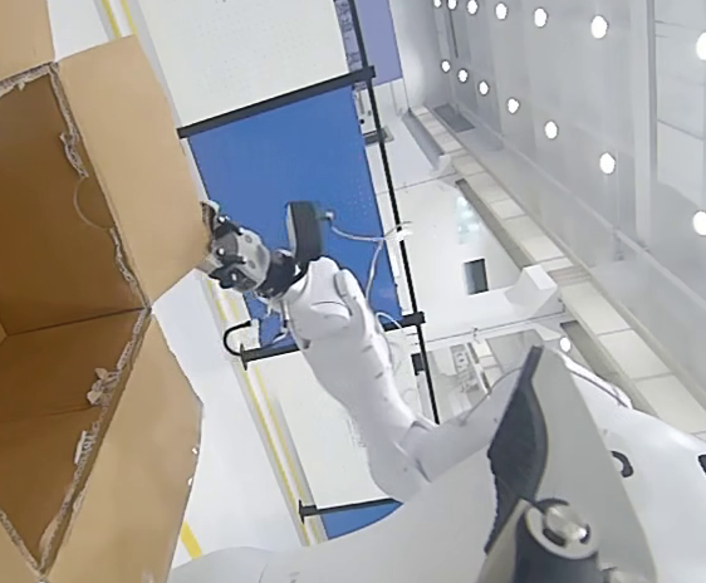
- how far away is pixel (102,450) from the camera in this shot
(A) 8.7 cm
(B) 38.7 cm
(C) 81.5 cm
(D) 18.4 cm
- B
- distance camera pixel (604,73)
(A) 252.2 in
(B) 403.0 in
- A
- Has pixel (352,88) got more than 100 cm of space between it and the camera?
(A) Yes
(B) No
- A
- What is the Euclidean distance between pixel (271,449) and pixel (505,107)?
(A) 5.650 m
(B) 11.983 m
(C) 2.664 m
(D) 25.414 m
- A
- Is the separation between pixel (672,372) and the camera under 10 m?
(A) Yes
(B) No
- A
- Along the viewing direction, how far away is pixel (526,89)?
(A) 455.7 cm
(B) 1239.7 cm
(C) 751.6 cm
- C
